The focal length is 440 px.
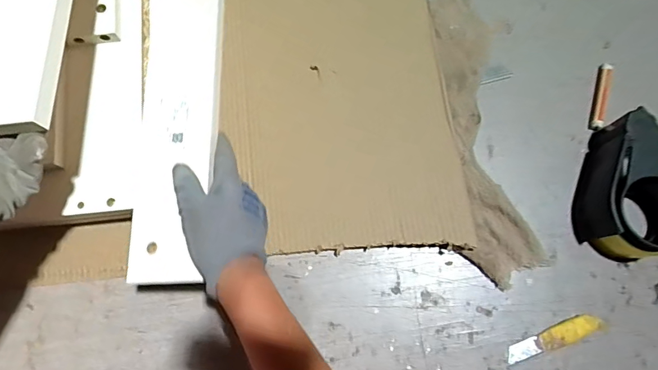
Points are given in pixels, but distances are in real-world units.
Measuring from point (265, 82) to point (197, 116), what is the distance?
128 millimetres

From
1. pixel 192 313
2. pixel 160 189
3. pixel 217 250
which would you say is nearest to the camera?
pixel 217 250

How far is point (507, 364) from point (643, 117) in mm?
313

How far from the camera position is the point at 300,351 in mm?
358

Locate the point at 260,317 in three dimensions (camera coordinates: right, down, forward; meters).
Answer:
(-0.057, 0.111, 0.366)

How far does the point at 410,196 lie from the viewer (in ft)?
1.666

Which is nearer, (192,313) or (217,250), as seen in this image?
(217,250)

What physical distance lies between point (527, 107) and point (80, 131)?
1.745ft

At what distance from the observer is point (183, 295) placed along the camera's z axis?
49.6 centimetres

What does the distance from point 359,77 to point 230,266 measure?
301mm

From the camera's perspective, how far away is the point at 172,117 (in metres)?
0.454

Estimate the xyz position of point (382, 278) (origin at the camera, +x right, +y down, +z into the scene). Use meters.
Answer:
(0.062, 0.107, 0.501)

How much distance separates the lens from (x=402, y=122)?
0.539m

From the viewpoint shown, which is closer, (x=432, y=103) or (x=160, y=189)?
(x=160, y=189)

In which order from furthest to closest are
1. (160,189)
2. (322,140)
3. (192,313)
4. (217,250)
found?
(322,140)
(192,313)
(160,189)
(217,250)

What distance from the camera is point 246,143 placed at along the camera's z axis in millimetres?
535

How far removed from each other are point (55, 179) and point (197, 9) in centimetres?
24.1

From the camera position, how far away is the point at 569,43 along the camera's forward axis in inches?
22.25

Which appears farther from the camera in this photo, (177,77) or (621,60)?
(621,60)

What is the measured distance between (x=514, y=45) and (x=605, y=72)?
11.6cm

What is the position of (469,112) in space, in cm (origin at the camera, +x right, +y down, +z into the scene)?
(17.4, -9.0, 54.0)

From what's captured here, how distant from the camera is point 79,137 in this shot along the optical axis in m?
0.487

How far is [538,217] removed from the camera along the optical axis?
0.529m
